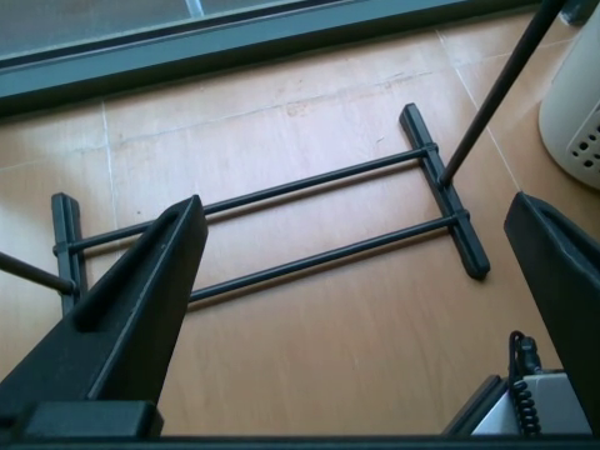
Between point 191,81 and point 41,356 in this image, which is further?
point 191,81

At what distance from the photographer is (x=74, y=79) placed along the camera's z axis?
0.947m

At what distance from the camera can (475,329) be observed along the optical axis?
2.410ft

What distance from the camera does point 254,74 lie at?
3.259 ft

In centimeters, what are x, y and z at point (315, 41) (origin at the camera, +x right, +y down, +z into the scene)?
(3.9, -44.9, 99.7)

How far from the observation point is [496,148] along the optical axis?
34.53 inches

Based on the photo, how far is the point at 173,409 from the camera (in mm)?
714

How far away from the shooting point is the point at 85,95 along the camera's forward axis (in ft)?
3.189

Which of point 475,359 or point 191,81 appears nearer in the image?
point 475,359

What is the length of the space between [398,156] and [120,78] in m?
0.656

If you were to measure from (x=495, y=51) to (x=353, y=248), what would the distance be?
2.109 feet

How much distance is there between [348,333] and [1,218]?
2.444ft

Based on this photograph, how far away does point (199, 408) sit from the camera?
71.5cm

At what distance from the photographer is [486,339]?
0.726 m

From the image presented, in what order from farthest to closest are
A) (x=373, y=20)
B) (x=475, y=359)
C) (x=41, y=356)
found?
1. (x=373, y=20)
2. (x=475, y=359)
3. (x=41, y=356)

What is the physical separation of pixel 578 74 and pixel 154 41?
91.4 centimetres

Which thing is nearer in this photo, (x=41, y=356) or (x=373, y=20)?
(x=41, y=356)

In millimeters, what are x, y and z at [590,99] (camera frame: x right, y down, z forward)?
(526, -228, 696)

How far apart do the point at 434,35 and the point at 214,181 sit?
0.667 m

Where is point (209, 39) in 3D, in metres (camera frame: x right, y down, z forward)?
(-0.214, -0.442, 0.984)

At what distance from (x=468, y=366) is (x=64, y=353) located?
2.354 ft

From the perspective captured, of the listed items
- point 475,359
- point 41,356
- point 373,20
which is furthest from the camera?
point 373,20

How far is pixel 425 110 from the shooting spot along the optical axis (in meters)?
0.927
